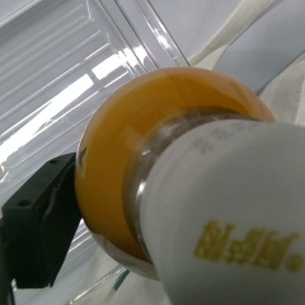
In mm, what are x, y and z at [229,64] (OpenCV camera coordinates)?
(56, -65, 203)

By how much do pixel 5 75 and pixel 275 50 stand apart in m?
0.19

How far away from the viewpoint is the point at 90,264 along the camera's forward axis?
200mm

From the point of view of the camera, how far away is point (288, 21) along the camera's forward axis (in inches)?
8.14

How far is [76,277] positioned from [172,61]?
0.566 feet

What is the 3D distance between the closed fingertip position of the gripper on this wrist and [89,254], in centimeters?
12.4

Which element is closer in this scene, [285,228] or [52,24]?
[285,228]

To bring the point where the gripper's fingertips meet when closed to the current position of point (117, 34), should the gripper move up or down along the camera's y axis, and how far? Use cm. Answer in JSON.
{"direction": "up", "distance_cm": 8.8}

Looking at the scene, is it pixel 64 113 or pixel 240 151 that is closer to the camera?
pixel 240 151

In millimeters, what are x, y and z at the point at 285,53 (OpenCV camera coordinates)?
(100, -74, 209)

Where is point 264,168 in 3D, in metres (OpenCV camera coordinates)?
(0.019, 0.003, 0.047)

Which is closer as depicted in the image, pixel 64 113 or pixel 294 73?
pixel 294 73

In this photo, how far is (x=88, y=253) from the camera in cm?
20.0

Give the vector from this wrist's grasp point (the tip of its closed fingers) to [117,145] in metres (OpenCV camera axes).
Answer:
(-0.018, -0.008, -0.035)

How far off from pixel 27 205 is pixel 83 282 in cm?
15.2

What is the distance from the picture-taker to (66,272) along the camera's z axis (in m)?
0.20

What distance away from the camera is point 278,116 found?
0.464ft

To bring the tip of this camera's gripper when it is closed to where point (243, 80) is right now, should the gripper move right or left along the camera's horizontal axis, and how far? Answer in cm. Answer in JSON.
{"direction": "right", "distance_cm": 6.0}

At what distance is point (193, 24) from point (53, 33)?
9.7cm

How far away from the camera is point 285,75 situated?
0.478ft

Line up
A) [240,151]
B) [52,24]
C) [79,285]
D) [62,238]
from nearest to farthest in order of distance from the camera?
[240,151]
[62,238]
[52,24]
[79,285]

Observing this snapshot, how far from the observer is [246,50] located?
20.4cm

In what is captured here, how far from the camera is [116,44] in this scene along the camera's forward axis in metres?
0.19

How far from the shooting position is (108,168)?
0.255ft

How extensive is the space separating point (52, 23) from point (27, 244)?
0.16 metres

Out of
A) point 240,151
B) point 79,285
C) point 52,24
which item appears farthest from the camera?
point 79,285

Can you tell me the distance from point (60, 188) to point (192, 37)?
15.7cm
